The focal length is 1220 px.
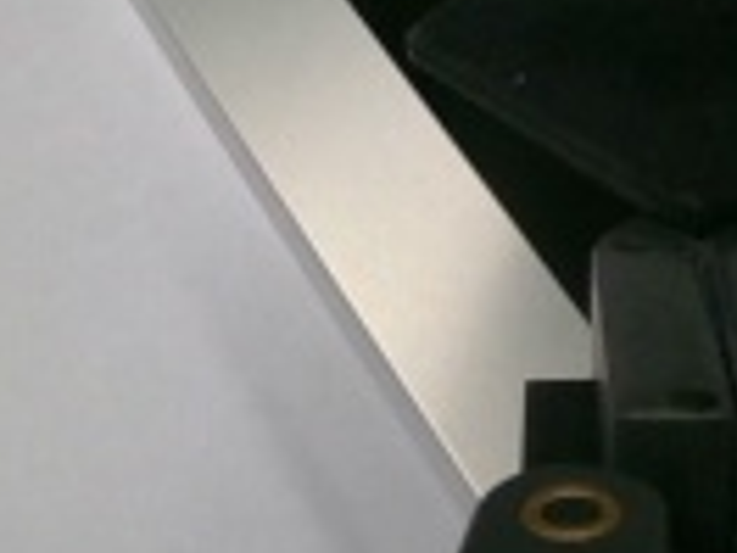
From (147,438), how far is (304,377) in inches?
0.99

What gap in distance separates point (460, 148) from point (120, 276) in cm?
5.9

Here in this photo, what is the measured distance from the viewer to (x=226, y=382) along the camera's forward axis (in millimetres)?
198

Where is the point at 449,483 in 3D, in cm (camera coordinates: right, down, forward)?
(1.3, 3.1, 18.5)

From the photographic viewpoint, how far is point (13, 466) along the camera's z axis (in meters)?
0.199

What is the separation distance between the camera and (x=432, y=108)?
0.210m

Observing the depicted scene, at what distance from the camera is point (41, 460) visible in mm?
198

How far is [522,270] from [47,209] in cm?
8.1

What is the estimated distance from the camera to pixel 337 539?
0.606ft

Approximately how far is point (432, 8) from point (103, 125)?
61 millimetres

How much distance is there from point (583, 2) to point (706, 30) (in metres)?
0.022

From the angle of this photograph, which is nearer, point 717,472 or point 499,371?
point 717,472

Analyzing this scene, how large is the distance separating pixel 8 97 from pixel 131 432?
68mm

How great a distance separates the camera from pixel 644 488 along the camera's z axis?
0.071m

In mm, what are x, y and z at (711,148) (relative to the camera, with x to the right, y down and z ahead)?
(55, -21, 189)

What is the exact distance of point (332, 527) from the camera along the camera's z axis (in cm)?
18.6

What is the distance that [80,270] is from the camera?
21.0cm

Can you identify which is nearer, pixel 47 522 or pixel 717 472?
pixel 717 472

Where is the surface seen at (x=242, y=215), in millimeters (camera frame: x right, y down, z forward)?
(-20, -10, 209)

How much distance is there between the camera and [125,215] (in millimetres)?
213
